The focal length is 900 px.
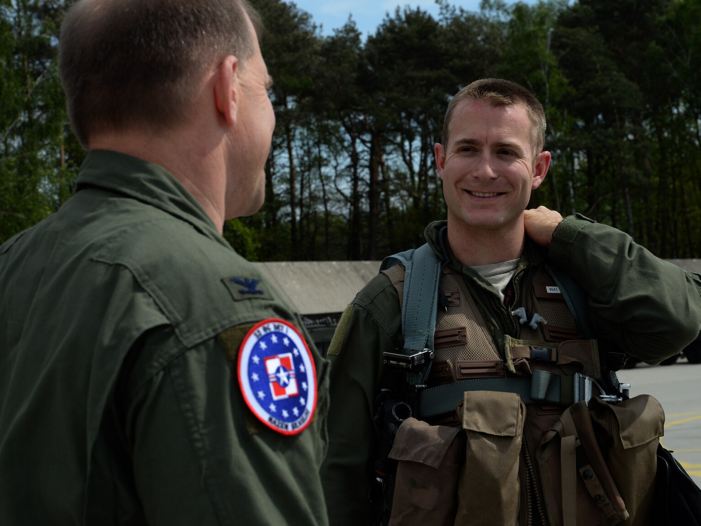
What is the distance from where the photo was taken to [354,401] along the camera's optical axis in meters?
2.80

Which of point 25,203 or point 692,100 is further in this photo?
point 692,100

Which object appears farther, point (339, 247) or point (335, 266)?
point (339, 247)

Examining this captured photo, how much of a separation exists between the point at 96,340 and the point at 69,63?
1.73 feet

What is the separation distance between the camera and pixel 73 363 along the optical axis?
1.21m

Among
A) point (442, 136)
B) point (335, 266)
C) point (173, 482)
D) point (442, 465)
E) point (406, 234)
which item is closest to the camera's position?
point (173, 482)

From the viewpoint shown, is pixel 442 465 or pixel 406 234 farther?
pixel 406 234

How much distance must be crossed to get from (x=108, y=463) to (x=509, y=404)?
1.59 m

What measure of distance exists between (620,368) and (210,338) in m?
1.78

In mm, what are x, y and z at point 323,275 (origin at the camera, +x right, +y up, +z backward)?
(-648, -312, -21754)

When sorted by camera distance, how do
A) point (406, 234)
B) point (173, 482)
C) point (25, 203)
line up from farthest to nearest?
point (406, 234) > point (25, 203) > point (173, 482)

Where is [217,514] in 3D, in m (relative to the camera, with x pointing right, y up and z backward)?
(-0.17, -0.31, -1.13)

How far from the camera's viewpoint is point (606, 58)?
47218 millimetres

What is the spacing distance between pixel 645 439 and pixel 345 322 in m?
0.97

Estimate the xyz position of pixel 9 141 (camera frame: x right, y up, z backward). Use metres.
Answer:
(-11.32, 4.04, -29.79)

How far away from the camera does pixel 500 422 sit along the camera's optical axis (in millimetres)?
2572

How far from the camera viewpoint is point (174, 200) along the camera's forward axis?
1397 millimetres

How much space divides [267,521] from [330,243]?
4930 centimetres

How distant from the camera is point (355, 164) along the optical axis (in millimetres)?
46957

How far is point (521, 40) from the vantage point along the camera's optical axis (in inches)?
1743

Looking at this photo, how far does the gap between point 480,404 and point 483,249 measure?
23.4 inches

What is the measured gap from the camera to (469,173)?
294 cm

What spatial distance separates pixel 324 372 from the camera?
4.40 ft
